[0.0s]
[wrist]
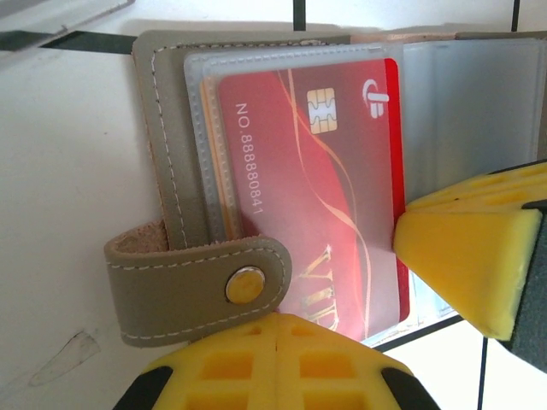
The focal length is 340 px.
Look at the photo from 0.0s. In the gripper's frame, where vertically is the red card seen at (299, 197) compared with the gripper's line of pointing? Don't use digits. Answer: Up four centimetres.
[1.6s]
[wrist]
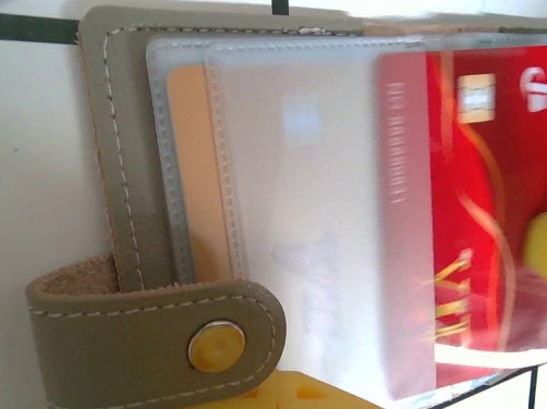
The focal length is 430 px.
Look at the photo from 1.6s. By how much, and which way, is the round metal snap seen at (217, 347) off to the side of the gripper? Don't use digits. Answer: Left one centimetre.
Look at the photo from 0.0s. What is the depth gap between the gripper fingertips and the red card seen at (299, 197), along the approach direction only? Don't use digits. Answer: One centimetre.
